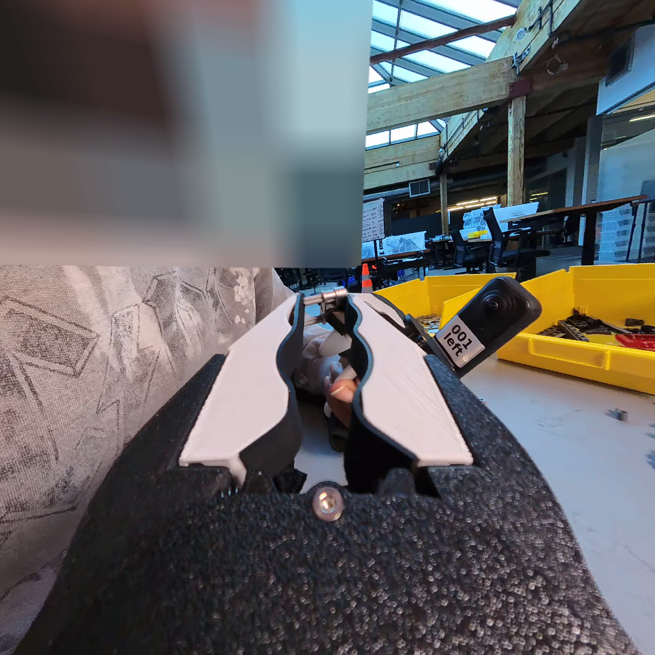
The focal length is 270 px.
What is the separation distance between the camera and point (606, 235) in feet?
14.650

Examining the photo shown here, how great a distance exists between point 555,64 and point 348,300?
644.1cm

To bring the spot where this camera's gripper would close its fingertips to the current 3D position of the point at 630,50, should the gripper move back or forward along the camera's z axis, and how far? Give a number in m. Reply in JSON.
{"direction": "forward", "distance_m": 3.578}

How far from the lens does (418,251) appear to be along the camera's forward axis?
2.729 metres

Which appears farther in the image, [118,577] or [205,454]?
[205,454]

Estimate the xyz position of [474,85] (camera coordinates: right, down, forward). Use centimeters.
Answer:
(229.0, -376.9, 428.6)

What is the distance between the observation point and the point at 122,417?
0.587ft

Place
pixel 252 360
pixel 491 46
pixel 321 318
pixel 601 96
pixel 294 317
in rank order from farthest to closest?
1. pixel 491 46
2. pixel 601 96
3. pixel 321 318
4. pixel 294 317
5. pixel 252 360

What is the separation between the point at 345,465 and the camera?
0.836ft

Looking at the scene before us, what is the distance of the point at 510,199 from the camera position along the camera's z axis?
180.24 inches

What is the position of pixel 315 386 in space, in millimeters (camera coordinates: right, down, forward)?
(-16, 80, 373)

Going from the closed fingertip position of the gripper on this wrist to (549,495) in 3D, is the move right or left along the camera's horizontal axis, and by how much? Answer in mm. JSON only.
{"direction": "right", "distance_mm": 46}

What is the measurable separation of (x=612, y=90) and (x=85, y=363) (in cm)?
674.9

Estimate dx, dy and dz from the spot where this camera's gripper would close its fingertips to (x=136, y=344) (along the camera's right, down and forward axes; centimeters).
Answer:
(-13.3, 2.6, 3.9)

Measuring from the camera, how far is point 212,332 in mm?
266

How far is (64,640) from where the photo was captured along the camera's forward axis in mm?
38

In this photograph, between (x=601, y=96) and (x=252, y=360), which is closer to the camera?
(x=252, y=360)

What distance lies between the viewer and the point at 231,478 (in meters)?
0.061

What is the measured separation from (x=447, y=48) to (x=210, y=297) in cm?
700.8

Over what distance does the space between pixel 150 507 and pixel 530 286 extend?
1.873ft

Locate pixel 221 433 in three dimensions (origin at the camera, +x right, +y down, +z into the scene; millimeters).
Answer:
(-27, 26, 69)

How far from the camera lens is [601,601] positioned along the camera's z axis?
0.044 meters

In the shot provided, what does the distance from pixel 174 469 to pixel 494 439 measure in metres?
0.076

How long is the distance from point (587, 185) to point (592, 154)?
0.501 metres

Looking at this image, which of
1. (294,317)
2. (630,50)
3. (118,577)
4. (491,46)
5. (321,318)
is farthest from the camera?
(491,46)

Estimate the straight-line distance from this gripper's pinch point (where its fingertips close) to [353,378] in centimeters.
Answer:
6.3
